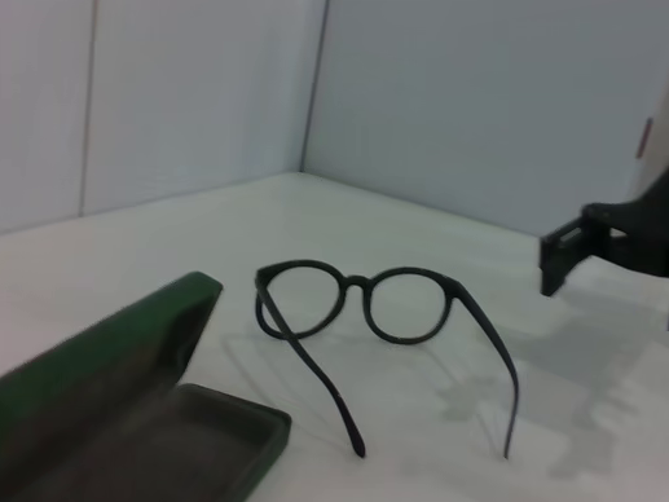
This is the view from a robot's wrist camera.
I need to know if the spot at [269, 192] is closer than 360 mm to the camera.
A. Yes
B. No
B. No

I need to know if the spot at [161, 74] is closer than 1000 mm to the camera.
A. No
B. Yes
B. Yes

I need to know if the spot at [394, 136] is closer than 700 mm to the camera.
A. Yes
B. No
B. No

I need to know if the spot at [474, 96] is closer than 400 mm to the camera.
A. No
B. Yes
A. No

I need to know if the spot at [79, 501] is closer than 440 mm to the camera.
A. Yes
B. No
A. Yes

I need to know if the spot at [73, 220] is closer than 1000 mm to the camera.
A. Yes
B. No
A. Yes

